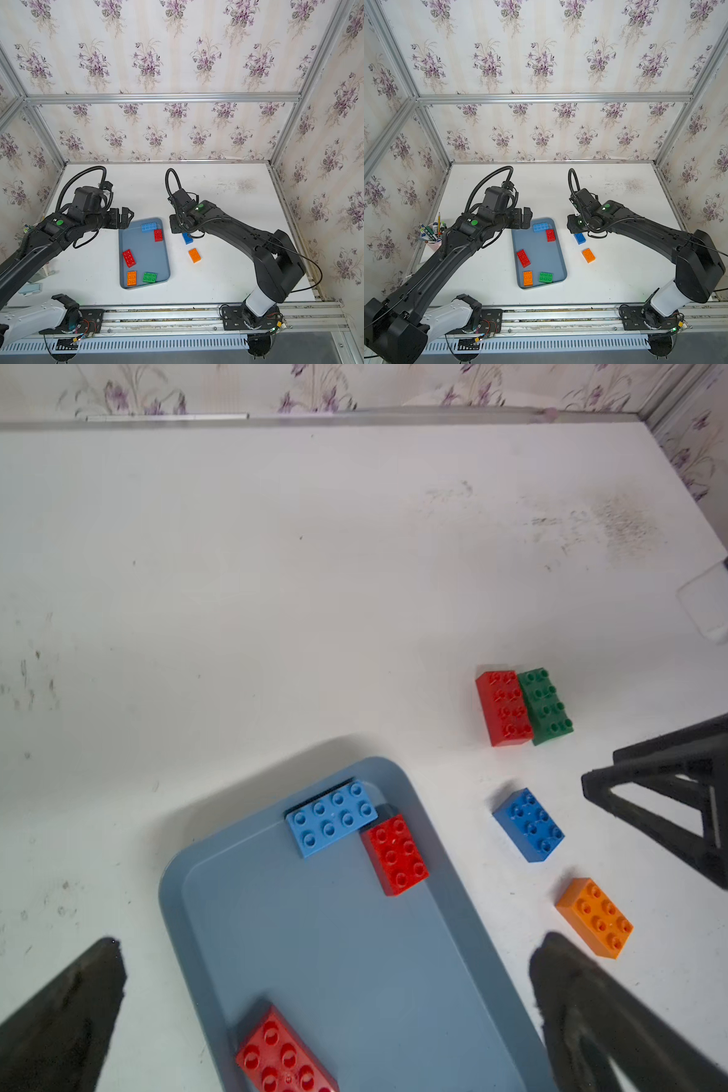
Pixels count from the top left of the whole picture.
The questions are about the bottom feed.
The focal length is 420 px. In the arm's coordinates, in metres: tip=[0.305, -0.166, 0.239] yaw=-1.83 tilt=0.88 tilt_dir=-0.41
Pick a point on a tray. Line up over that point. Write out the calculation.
Tray: pixel (292, 932)
Spot straight below the gripper: (274, 924)
Gap right in the picture ≈ 0.013 m
Gap up in the picture ≈ -0.006 m
Picture right, in the arm's axes = (cos(yaw), sin(yaw)) = (cos(-1.83), sin(-1.83)) = (-0.256, -0.967)
Picture up, in the arm's axes = (-sin(yaw), cos(yaw)) = (0.967, -0.256)
Move = gap right · picture right + gap up · picture up = 0.013 · (-0.256, -0.967) + (-0.006) · (0.967, -0.256) = (-0.009, -0.011) m
Goal = tip + move = (0.305, -0.166) + (-0.009, -0.011) = (0.296, -0.177) m
Length of the move = √((-0.009)² + (-0.011)²) = 0.014 m
Already lined up (within 0.02 m)? 0.014 < 0.02, so yes
